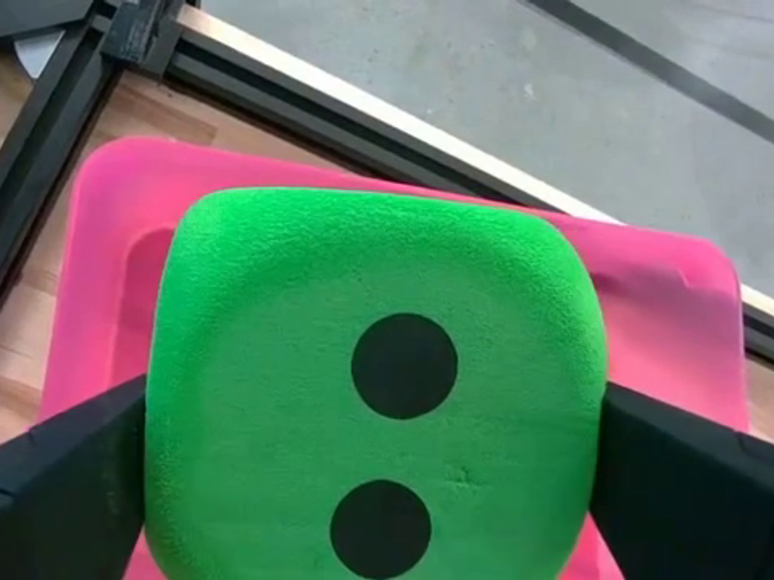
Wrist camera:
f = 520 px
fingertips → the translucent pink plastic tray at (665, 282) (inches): 8
